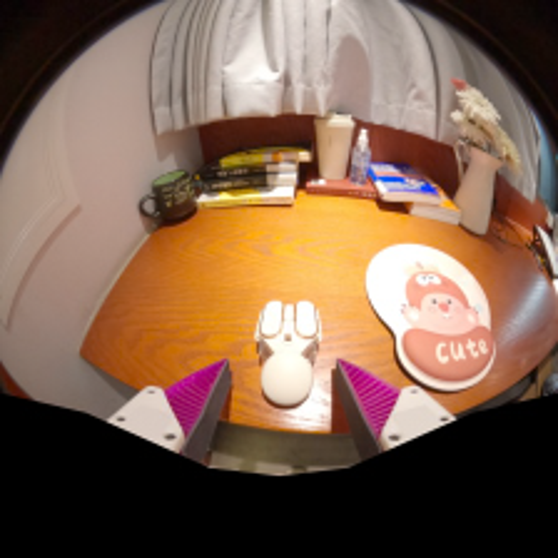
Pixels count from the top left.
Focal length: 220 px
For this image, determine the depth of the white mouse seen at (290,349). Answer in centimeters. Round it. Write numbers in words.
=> Nineteen centimetres.
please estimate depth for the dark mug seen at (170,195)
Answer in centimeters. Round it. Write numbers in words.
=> Thirty-six centimetres.
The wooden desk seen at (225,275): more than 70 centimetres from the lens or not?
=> No.
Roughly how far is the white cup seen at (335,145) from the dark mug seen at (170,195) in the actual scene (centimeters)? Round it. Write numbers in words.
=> Thirty-six centimetres.
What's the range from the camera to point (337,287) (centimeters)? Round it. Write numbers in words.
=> Twenty-seven centimetres.
